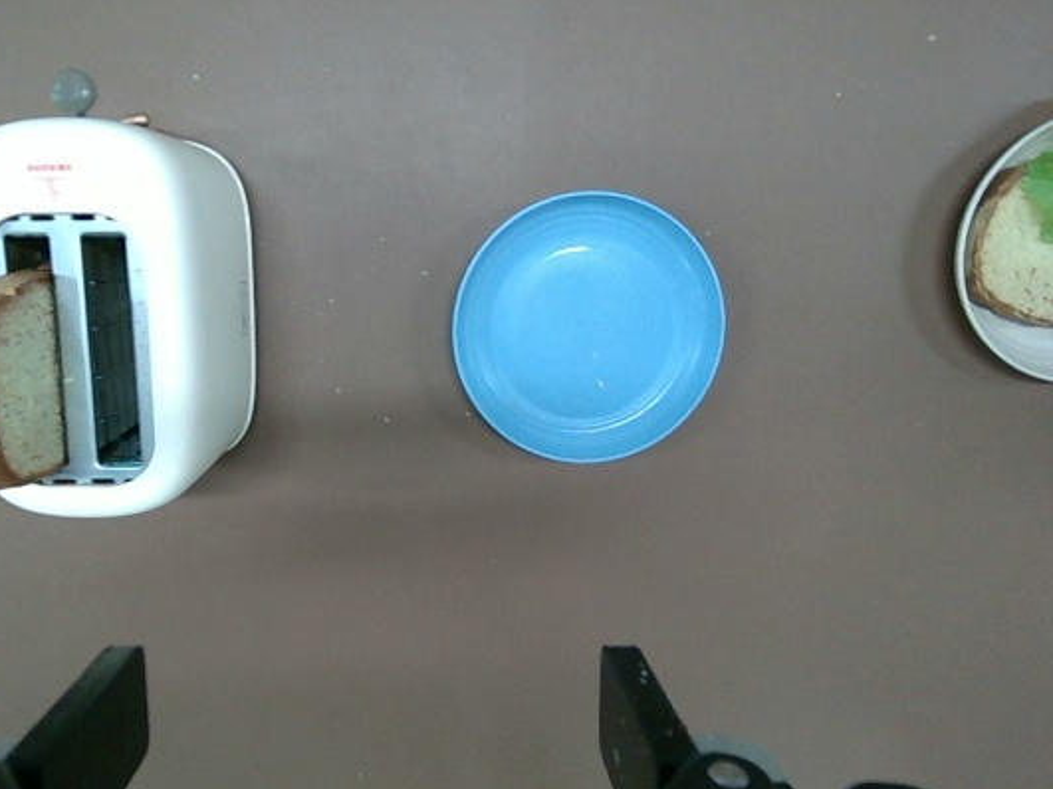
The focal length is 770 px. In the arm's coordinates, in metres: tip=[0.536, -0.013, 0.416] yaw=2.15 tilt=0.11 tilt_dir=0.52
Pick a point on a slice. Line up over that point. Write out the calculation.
Slice: at (2, 363)
Where the gripper would land: (415, 340)
Gap right in the image: about -0.194 m
Gap up in the image: about 0.027 m (as if seen from straight overhead; perspective puts the point's pixel below the landing spot)
Image right, in the arm's axes = (cos(yaw), sin(yaw)) = (cos(2.15), sin(2.15)) = (-0.547, 0.837)
Image up, in the arm's axes = (-sin(yaw), cos(yaw)) = (-0.837, -0.547)
Move = gap right * image right + gap up * image up = -0.194 * (-0.547, 0.837) + 0.027 * (-0.837, -0.547) = (0.084, -0.177) m
New position = tip + move = (0.536, -0.013) + (0.084, -0.177) = (0.620, -0.190) m
Distance to move = sqrt(0.084^2 + (-0.177)^2) = 0.196 m
Lined up before the move (within 0.02 m)? 0.196 >= 0.02, so no
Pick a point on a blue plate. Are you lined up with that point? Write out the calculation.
Blue plate: at (587, 312)
Where the gripper would land: (415, 340)
Gap right in the image: about 0.128 m
Gap up in the image: about 0.020 m
Image right, in the arm's axes = (cos(yaw), sin(yaw)) = (cos(2.15), sin(2.15)) = (-0.547, 0.837)
Image up, in the arm's axes = (-sin(yaw), cos(yaw)) = (-0.837, -0.547)
Move = gap right * image right + gap up * image up = 0.128 * (-0.547, 0.837) + 0.020 * (-0.837, -0.547) = (-0.087, 0.096) m
New position = tip + move = (0.536, -0.013) + (-0.087, 0.096) = (0.449, 0.083) m
Distance to move = sqrt((-0.087)^2 + 0.096^2) = 0.130 m
Lined up (within 0.02 m)? 0.130 >= 0.02, so no
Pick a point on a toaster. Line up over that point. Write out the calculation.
Toaster: at (133, 213)
Where the gripper would land: (415, 340)
Gap right in the image: about -0.146 m
Gap up in the image: about 0.097 m
Image right, in the arm's axes = (cos(yaw), sin(yaw)) = (cos(2.15), sin(2.15)) = (-0.547, 0.837)
Image up, in the arm's axes = (-sin(yaw), cos(yaw)) = (-0.837, -0.547)
Move = gap right * image right + gap up * image up = -0.146 * (-0.547, 0.837) + 0.097 * (-0.837, -0.547) = (-0.001, -0.175) m
New position = tip + move = (0.536, -0.013) + (-0.001, -0.175) = (0.535, -0.188) m
Distance to move = sqrt((-0.001)^2 + (-0.175)^2) = 0.175 m
Lined up before the move (within 0.02 m)? 0.175 >= 0.02, so no
